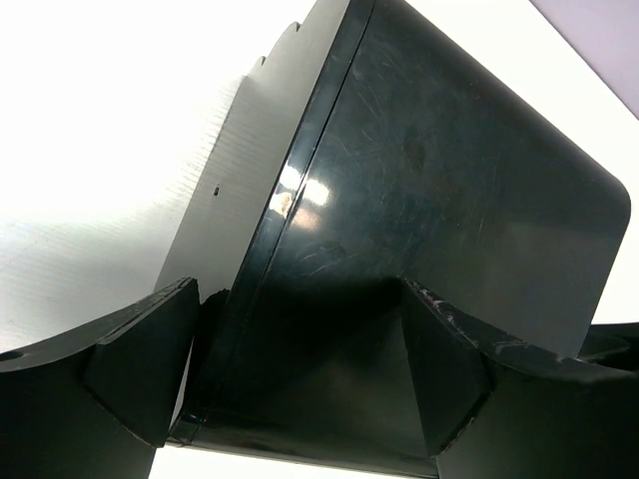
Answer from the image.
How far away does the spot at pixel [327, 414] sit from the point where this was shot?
About 14.0 centimetres from the camera.
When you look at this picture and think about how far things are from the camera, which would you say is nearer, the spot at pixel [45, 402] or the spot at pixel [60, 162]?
I'd say the spot at pixel [45, 402].
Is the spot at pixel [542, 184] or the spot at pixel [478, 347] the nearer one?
It looks like the spot at pixel [478, 347] is nearer.
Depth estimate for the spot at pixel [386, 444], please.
Roughly 15.4 centimetres.
